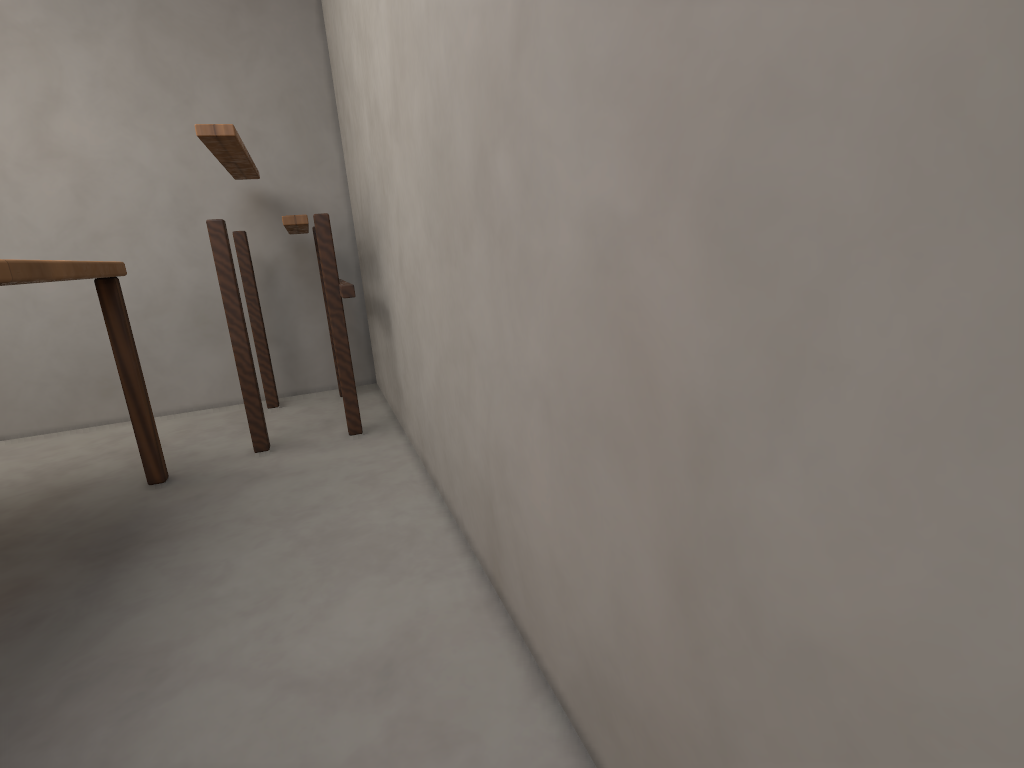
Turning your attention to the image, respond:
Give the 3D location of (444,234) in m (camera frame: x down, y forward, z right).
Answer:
(-0.313, 1.127, -0.141)

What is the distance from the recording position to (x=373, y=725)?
2.884 feet

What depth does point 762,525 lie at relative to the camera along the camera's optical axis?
1.266 ft

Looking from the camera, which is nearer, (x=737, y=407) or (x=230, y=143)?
(x=737, y=407)

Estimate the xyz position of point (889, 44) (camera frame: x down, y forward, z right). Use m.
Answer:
(-0.162, 0.256, 0.180)

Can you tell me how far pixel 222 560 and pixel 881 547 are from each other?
1.529m

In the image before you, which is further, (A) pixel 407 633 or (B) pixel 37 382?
(B) pixel 37 382

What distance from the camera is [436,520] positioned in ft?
5.053

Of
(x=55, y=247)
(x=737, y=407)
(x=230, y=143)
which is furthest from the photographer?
(x=55, y=247)

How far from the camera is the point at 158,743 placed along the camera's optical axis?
87.9cm

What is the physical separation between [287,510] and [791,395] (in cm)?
164.7

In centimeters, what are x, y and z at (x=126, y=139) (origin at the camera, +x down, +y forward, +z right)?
(-120.3, 264.7, -189.7)

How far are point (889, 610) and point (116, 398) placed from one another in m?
3.443

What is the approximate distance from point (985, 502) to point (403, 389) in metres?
2.019

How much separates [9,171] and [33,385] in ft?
3.362

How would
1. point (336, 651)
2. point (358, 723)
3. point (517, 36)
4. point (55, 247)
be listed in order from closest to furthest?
1. point (517, 36)
2. point (358, 723)
3. point (336, 651)
4. point (55, 247)

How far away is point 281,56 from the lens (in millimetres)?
2799

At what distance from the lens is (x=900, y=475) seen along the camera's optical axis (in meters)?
0.284

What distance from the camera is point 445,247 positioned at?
113.7cm

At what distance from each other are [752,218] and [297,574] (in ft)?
4.352

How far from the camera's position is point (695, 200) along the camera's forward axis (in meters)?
0.398

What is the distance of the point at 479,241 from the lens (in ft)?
2.979

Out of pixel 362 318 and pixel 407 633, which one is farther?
pixel 362 318
